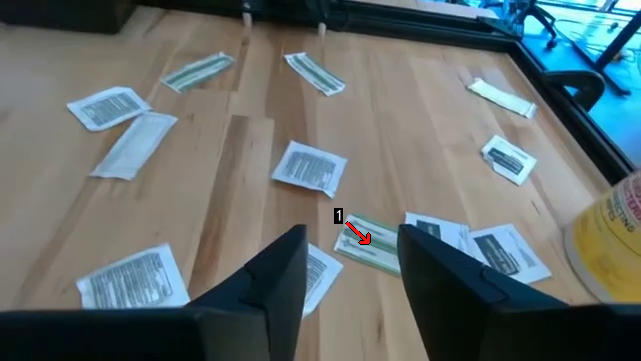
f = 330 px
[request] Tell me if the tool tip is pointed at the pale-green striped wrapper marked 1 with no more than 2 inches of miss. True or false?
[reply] false
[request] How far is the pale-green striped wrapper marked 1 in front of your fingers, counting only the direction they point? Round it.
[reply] Approx. 5 inches.
